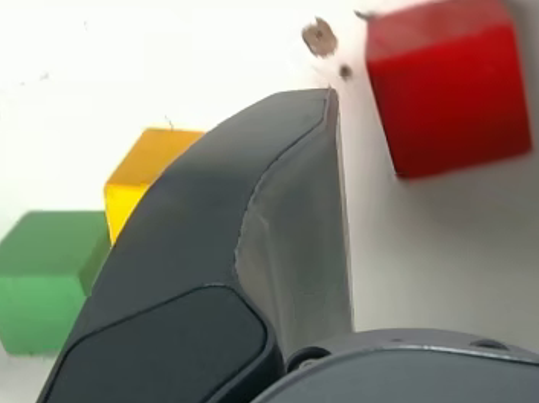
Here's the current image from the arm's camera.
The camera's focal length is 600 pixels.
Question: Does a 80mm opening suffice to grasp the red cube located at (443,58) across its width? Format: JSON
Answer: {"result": true}

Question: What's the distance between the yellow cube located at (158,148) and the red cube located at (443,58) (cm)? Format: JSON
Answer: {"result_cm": 10.4}

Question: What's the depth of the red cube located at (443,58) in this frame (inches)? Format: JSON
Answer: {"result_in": 6.1}

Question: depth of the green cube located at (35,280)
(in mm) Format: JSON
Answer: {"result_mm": 206}

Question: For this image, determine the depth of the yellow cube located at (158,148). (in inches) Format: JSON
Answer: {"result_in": 8.0}

